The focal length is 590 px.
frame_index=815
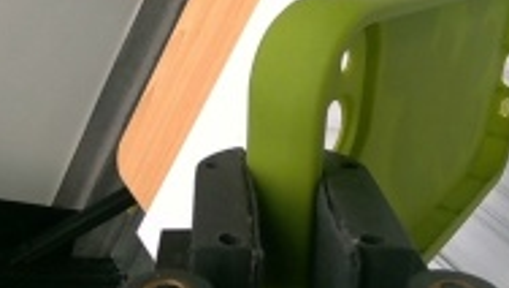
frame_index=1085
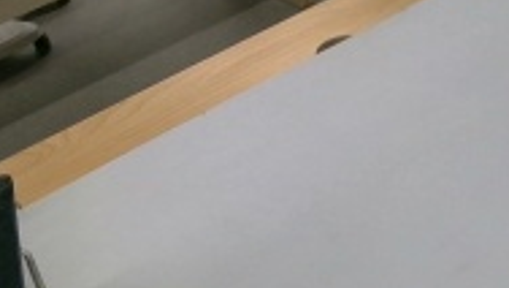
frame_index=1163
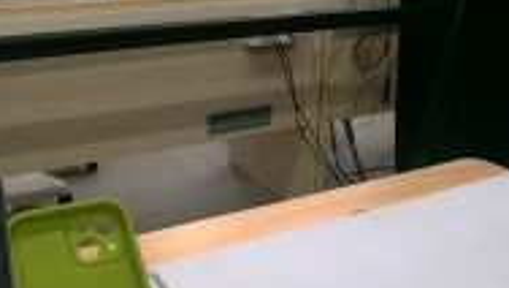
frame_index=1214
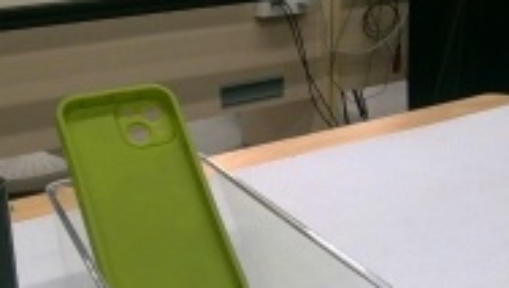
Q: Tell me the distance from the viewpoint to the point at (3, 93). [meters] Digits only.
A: 1.372
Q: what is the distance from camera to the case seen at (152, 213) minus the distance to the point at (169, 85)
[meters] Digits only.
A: -1.242
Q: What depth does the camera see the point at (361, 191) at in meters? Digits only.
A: 0.487
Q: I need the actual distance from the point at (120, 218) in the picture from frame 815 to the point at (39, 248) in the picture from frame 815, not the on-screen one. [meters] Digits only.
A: 0.238
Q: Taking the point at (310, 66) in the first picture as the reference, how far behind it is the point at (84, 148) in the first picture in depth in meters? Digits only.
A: 1.484
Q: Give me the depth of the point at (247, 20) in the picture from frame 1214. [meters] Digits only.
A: 1.631
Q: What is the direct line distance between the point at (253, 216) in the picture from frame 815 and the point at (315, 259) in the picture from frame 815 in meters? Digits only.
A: 0.015
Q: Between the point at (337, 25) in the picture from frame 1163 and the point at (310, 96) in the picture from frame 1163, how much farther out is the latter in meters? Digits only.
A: 0.391
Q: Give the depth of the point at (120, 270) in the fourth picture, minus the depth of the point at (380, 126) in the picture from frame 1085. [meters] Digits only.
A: -0.089
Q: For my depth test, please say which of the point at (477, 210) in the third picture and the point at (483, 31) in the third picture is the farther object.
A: point at (483, 31) in the third picture
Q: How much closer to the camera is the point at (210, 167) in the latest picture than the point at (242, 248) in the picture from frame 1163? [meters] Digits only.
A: 0.174
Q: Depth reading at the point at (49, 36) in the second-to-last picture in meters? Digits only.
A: 1.088
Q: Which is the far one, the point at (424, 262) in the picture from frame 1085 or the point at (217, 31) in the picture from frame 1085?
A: point at (217, 31) in the picture from frame 1085
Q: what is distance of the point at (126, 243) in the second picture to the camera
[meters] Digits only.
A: 0.357
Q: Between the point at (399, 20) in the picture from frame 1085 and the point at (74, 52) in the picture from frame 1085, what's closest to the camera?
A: point at (399, 20) in the picture from frame 1085
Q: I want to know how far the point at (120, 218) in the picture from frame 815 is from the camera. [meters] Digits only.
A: 1.481
